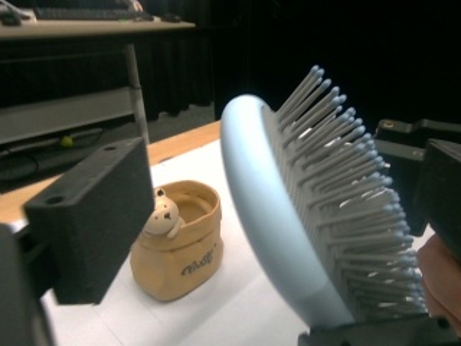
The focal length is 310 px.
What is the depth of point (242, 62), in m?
1.510
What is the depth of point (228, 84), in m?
1.547
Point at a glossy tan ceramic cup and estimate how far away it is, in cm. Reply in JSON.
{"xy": [180, 253], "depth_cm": 25.2}
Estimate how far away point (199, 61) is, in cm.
235.9
